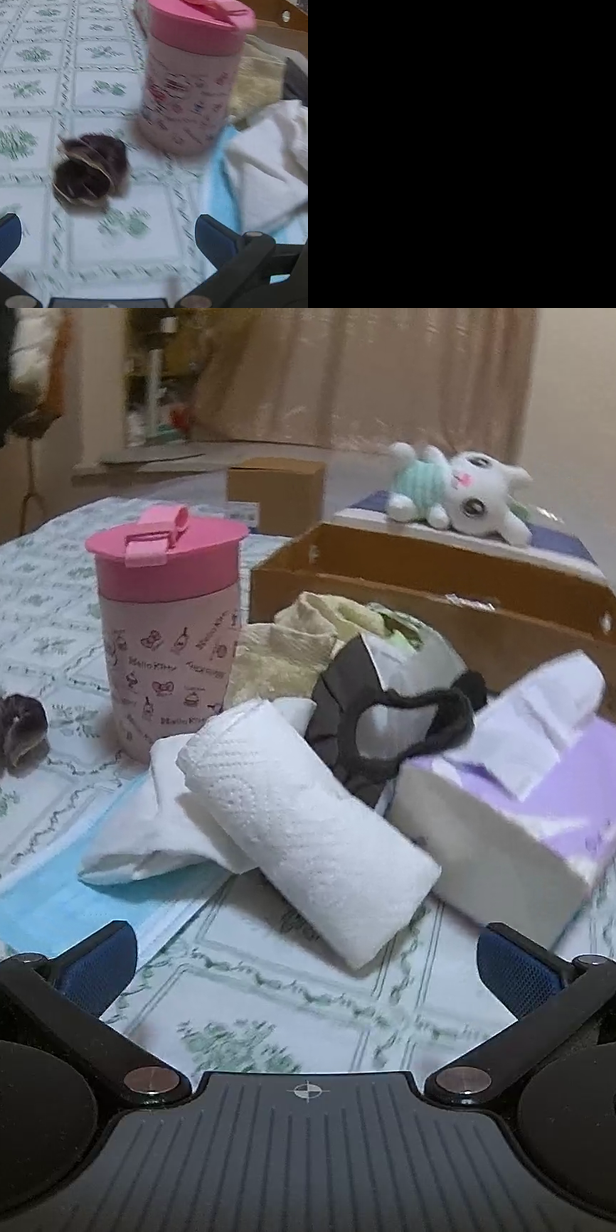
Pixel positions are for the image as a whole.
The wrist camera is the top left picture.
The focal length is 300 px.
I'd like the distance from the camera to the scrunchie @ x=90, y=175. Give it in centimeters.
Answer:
It's about 21.7 cm away.
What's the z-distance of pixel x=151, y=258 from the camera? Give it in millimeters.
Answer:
The depth is 208 mm.
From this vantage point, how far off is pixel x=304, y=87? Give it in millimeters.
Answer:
Looks like 279 mm.
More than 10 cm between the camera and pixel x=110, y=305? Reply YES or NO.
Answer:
NO.
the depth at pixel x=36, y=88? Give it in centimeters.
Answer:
Pixel x=36, y=88 sits about 32.2 cm away.
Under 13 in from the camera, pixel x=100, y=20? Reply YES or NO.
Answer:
NO.
